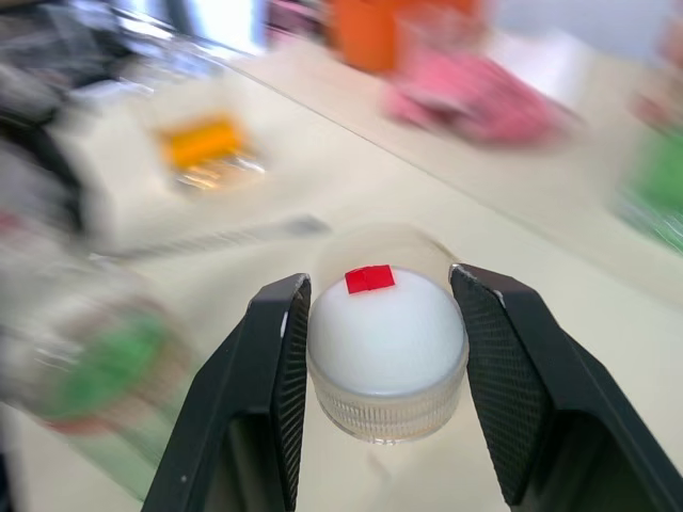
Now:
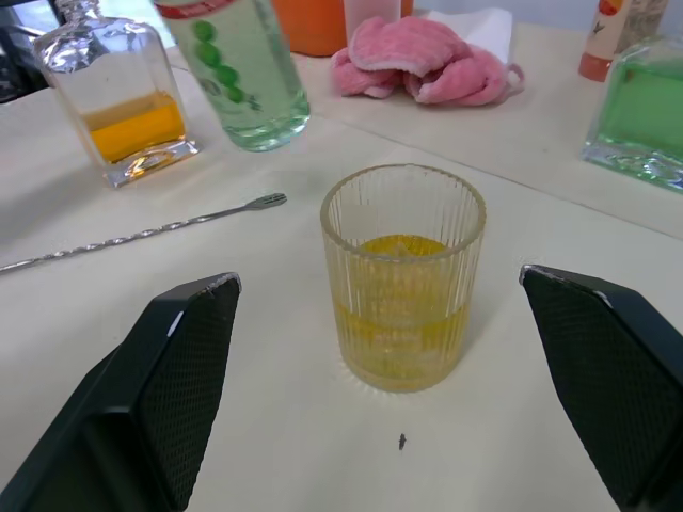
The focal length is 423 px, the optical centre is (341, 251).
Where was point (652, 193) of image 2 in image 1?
[673, 258]
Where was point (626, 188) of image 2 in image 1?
[648, 249]
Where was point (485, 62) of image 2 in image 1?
[532, 104]
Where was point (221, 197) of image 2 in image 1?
[272, 219]
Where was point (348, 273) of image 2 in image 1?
hidden
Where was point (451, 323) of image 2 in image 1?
hidden
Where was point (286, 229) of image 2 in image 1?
[321, 256]
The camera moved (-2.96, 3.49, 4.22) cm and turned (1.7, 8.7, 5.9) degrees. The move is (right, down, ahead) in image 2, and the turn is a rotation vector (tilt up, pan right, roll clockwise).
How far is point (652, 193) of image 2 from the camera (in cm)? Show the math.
Match in image 1: (673, 258)
Lens distortion: small
With the camera's turn undone = (673, 258) rotated by (-1.7, -8.7, -5.9) degrees = (579, 242)
Disparity in x = 579 - 652 = -73 px
Pixels from centre = 579 - 341 = 238 px
Depth = (focal length · move right - pixels from centre · move ahead) / disparity = (423 · (-2.96) - 238 · 4.22) / (-73) = (-1252.08 - 1004.36) / (-73) = -2256.44 / (-73) = 30.9 cm
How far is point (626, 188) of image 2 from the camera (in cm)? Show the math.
Match in image 1: (648, 249)
Lens distortion: small
With the camera's turn undone = (648, 249) rotated by (-1.7, -8.7, -5.9) degrees = (558, 236)
Disparity in x = 558 - 626 = -68 px
Pixels from centre = 558 - 341 = 217 px
Depth = (focal length · move right - pixels from centre · move ahead) / disparity = (423 · (-2.96) - 217 · 4.22) / (-68) = (-1252.08 - 915.74) / (-68) = -2167.82 / (-68) = 31.9 cm
